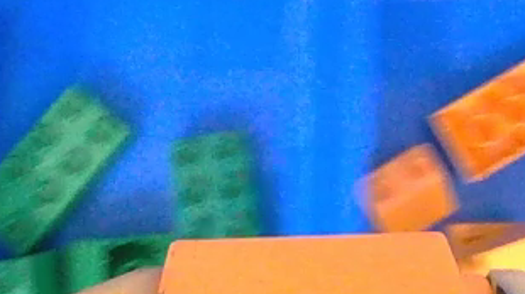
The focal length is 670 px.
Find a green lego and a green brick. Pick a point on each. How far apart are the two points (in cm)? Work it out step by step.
Green lego: pixel (212, 164), depth ≈ 26.9 cm
Green brick: pixel (49, 169), depth ≈ 26.6 cm
Difference across the image ≈ 6.5 cm
Depth difference = 26.9 − 26.6 = 0.3 cm
Distance = √(difference across the image² + depth difference²) = √(6.5² + 0.3²) = 6.5 cm
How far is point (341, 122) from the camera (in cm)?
18.3
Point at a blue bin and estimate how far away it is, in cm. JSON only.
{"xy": [305, 0], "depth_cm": 18.9}
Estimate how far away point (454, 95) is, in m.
0.295
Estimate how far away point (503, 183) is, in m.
0.288
